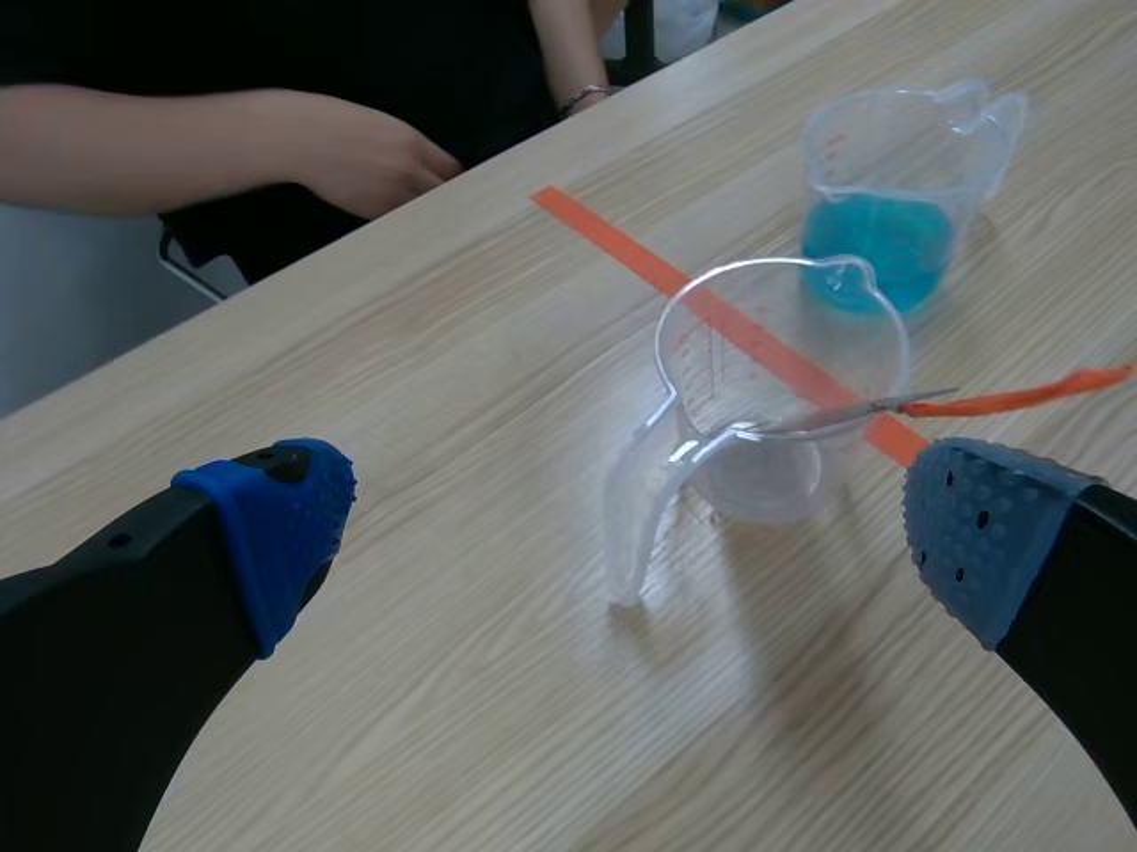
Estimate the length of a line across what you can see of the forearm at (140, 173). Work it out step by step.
True size ≈ 8.1 cm
Edge pixels: (139, 214), (143, 99)
Size in pixels = √((143 − 139)² + (214 − 99)²) = 115 px
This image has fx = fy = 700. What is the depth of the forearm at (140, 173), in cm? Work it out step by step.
Depth = focal length × true size / size in pixels = 700 × 8.1 / 115 = 49.3 cm
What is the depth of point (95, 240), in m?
0.714
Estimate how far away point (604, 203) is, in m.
0.472
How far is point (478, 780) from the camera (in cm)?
26.7
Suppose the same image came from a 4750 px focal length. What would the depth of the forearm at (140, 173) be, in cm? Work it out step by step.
Depth = focal length × true size / size in pixels = 4750 × 8.1 / 115 = 334.6 cm
